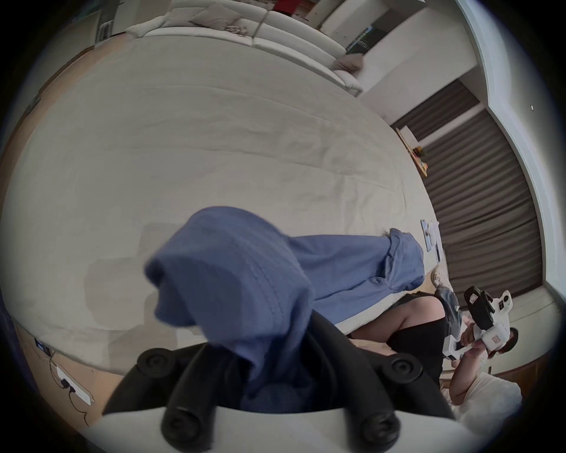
(1) How much farther from the camera is the spot at pixel x=393, y=133 than the spot at pixel x=302, y=153 (inches)? Round it. Spell it out.
Solution: twenty-seven inches
(2) Between the spot at pixel x=204, y=121 and the spot at pixel x=241, y=93, which is at greater depth?
Solution: the spot at pixel x=241, y=93
(3) What's farther from the viewpoint: the spot at pixel x=159, y=151 or the spot at pixel x=346, y=233?
Solution: the spot at pixel x=346, y=233
(4) In this picture, how far from the camera is the spot at pixel x=266, y=119 (inches)? Round it. Spell it out.
Solution: twelve inches
(5) how far the spot at pixel x=159, y=151 from the spot at pixel x=346, y=233
Give it in inches. Round it. Spell it out.
Solution: fourteen inches
